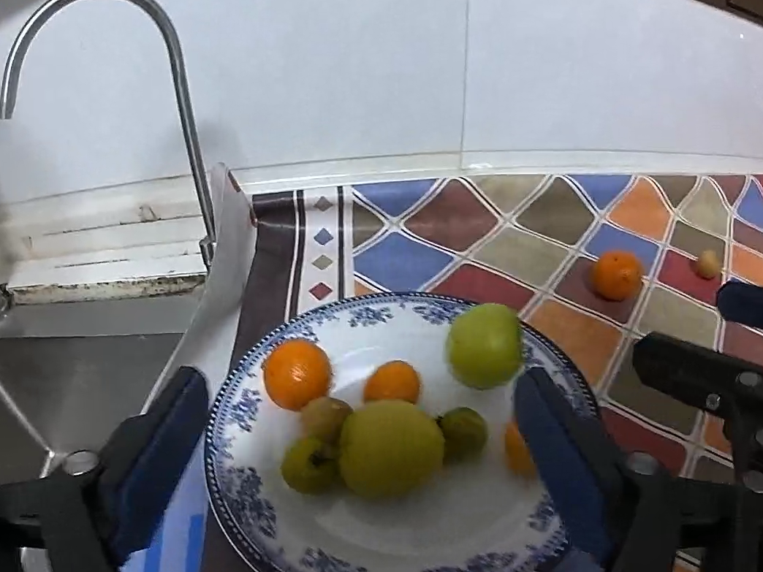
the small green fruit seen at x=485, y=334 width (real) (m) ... 0.04
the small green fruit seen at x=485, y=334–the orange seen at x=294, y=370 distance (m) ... 0.11
